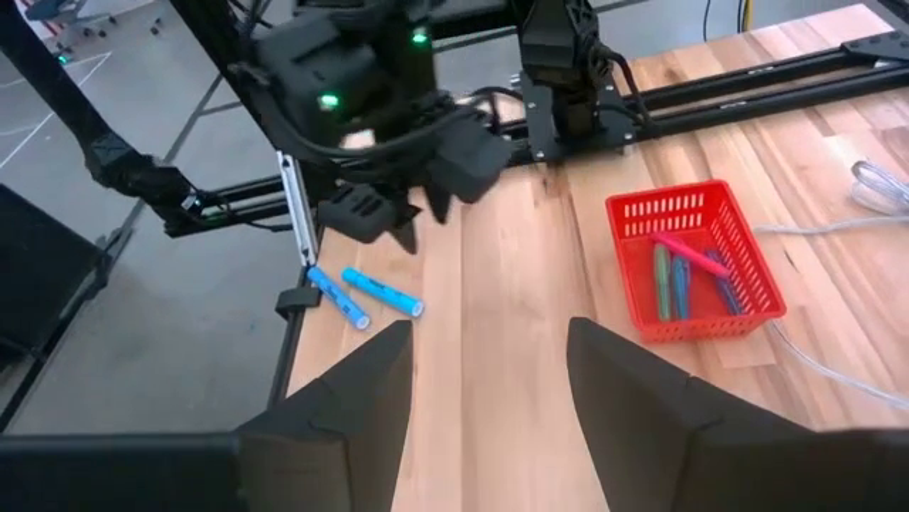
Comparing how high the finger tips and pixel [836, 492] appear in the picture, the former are higher.
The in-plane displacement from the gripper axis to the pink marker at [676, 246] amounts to 21.6 cm to the right and 9.3 cm down.
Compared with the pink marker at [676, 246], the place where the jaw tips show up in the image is lower.
